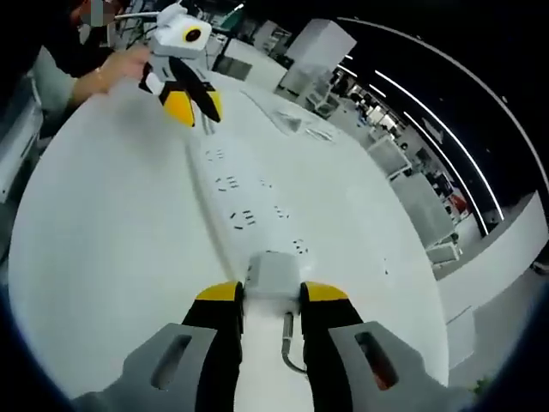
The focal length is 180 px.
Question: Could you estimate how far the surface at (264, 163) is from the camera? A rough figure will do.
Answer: 30 centimeters

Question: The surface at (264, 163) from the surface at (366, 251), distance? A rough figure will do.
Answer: 26 centimeters

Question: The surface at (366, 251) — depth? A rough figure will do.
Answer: 32 centimeters

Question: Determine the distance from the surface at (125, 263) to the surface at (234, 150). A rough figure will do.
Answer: 19 centimeters

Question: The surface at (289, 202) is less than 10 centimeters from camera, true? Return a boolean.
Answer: false

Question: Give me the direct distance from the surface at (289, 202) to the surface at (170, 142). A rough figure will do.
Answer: 20 centimeters

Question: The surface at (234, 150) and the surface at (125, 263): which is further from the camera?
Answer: the surface at (234, 150)

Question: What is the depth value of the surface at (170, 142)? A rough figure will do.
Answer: 22 centimeters

